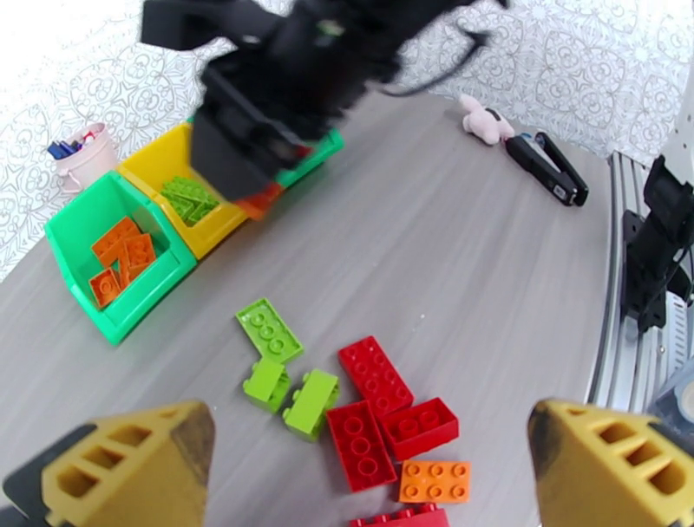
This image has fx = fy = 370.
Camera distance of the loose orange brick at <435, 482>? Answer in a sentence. It's 8.0 inches away.
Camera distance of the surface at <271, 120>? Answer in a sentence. It's 5.9 inches away.
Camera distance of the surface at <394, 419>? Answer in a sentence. It's 9.4 inches away.
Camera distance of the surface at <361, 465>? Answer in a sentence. It's 8.4 inches away.
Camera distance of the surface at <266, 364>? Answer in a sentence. It's 9.9 inches away.
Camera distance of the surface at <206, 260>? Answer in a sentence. It's 14.1 inches away.
